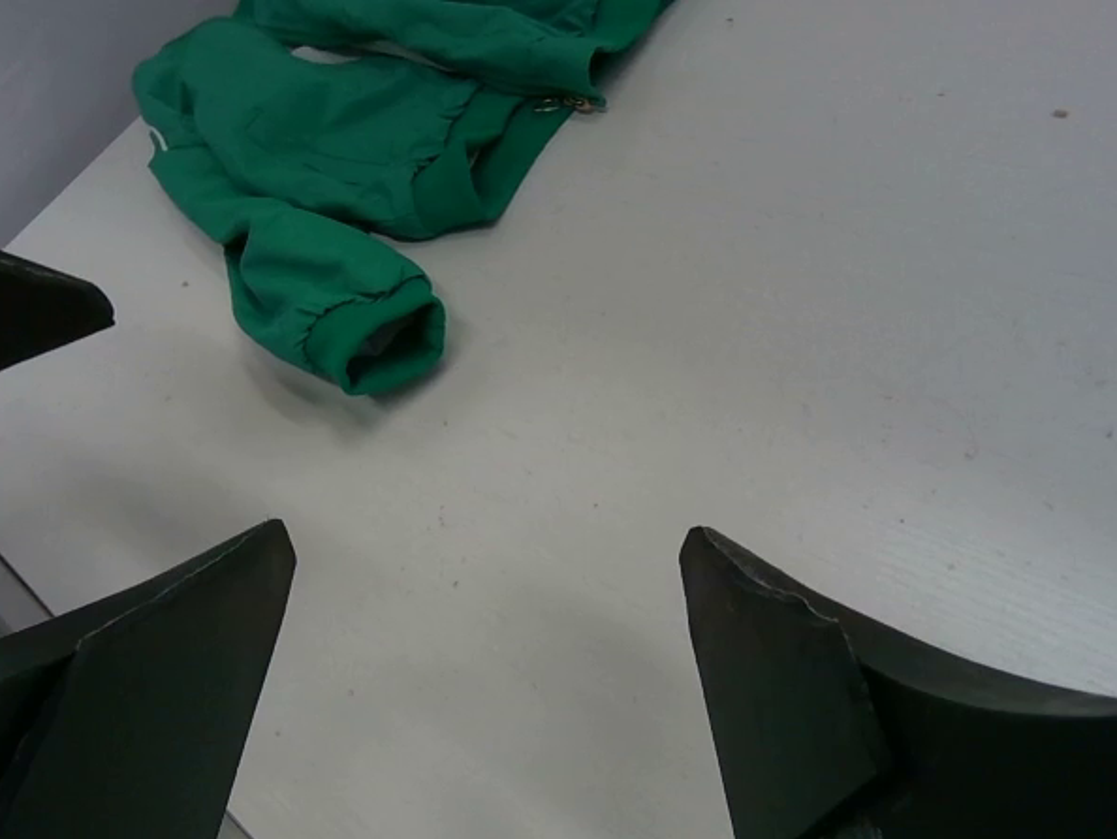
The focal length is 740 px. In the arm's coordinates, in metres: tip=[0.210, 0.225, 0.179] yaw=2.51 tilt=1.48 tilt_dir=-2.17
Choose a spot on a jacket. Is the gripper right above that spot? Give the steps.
Jacket: pixel (365, 132)
Where the gripper would land: (639, 733)
Error right in the picture ~ -0.145 m
Error up in the picture ~ 0.398 m
Picture right, in the arm's axes = (cos(yaw), sin(yaw)) = (cos(2.51), sin(2.51)) = (-0.807, 0.590)
Picture up, in the arm's axes = (-sin(yaw), cos(yaw)) = (-0.590, -0.807)
Move = error right * picture right + error up * picture up = -0.145 * (-0.807, 0.590) + 0.398 * (-0.590, -0.807) = (-0.118, -0.407) m
Target = tip + move = (0.210, 0.225) + (-0.118, -0.407) = (0.092, -0.182) m
Length of the move = sqrt((-0.118)**2 + (-0.407)**2) = 0.424 m
Lined up (within 0.02 m)? 0.424 >= 0.02, so no
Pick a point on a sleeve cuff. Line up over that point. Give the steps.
Sleeve cuff: pixel (375, 347)
Where the gripper would land: (639, 733)
Error right in the picture ~ -0.118 m
Error up in the picture ~ 0.200 m
Picture right, in the arm's axes = (cos(yaw), sin(yaw)) = (cos(2.51), sin(2.51)) = (-0.807, 0.590)
Picture up, in the arm's axes = (-sin(yaw), cos(yaw)) = (-0.590, -0.807)
Move = error right * picture right + error up * picture up = -0.118 * (-0.807, 0.590) + 0.200 * (-0.590, -0.807) = (-0.023, -0.231) m
Target = tip + move = (0.210, 0.225) + (-0.023, -0.231) = (0.187, -0.006) m
Length of the move = sqrt((-0.023)**2 + (-0.231)**2) = 0.232 m
Lined up before the move (within 0.02 m)? 0.232 >= 0.02, so no
